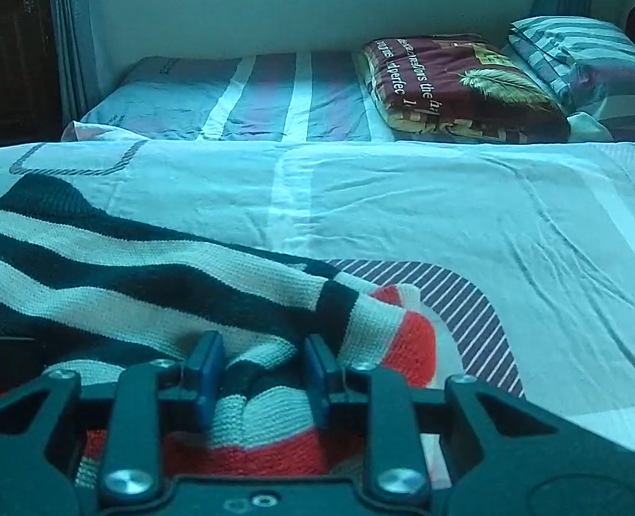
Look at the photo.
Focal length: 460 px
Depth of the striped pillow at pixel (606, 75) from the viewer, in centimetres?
98.1
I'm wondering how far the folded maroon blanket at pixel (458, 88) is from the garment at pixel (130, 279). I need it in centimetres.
104.7
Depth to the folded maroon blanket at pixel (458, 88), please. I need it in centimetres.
102.6
